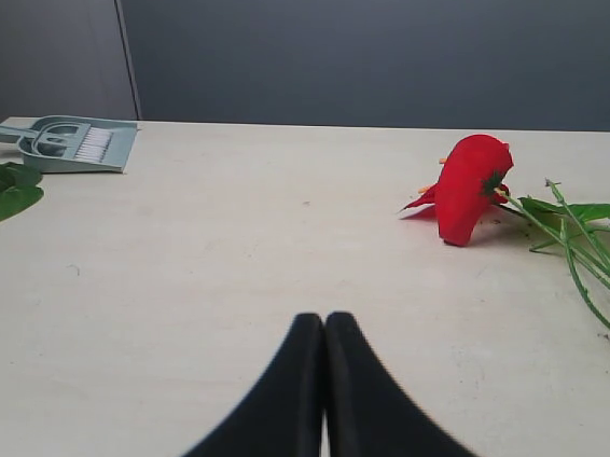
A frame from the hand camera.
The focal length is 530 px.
- Give the 3D distance separating the small grey dustpan @ column 77, row 146 and the red flower @ column 473, row 185.
A: 35 inches B: 17 inches C: 25 inches
- B
- The green leaf @ column 3, row 196 to the point at column 257, row 190, how far?
A: 4 inches B: 2 inches C: 10 inches
- C
- At what distance from the camera does the green leaf @ column 3, row 196 appear?
A: 21 inches B: 10 inches
- A
- I want to know how far the red flower @ column 473, row 185 is from the camera.
A: 17 inches B: 35 inches
- A
- Can you tell me whether the point at column 539, row 162 or the point at column 39, row 64 is closer to the camera?
A: the point at column 39, row 64 B: the point at column 539, row 162
- B
